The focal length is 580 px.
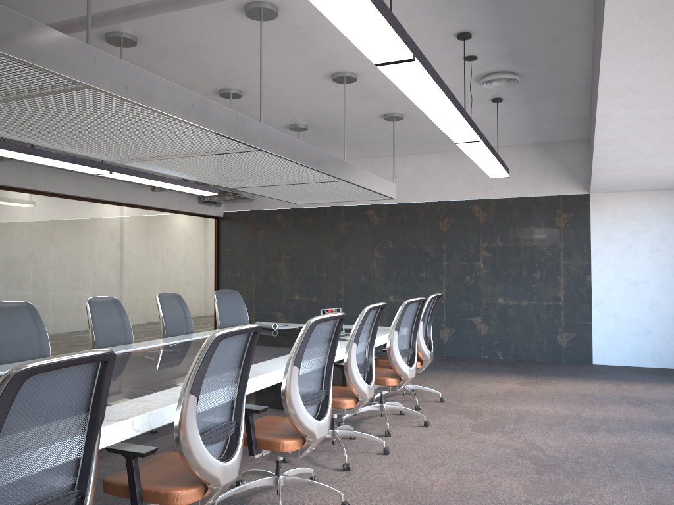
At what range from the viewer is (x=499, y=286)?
9211 millimetres

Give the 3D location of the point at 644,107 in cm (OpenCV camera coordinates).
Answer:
(215, -102, 408)

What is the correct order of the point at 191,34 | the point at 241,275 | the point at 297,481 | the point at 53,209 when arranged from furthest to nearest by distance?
the point at 241,275 → the point at 53,209 → the point at 191,34 → the point at 297,481

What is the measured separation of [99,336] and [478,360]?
588cm

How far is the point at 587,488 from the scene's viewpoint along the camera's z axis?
3741 mm

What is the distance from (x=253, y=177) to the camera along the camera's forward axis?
568 centimetres

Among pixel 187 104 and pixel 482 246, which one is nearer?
pixel 187 104

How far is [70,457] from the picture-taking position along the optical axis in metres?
1.96

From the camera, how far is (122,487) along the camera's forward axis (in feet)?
8.46

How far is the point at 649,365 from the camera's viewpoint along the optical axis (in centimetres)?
836

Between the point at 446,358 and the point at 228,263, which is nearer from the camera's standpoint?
the point at 446,358

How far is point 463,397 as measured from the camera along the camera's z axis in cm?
643

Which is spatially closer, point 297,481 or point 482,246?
point 297,481

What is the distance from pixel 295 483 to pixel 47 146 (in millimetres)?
2879

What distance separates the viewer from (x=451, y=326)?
9487mm

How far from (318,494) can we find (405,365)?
1.69 metres

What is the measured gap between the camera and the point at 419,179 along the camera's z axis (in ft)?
32.0

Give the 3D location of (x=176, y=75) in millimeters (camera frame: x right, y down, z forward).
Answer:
(-1600, -1764, 5803)

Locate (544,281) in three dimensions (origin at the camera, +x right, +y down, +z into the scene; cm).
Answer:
(317, 44, 895)

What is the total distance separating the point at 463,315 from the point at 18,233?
651 cm

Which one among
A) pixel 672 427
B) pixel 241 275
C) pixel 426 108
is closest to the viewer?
pixel 426 108

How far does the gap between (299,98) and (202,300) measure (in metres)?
5.40

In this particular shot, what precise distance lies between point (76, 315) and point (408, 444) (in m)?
5.47
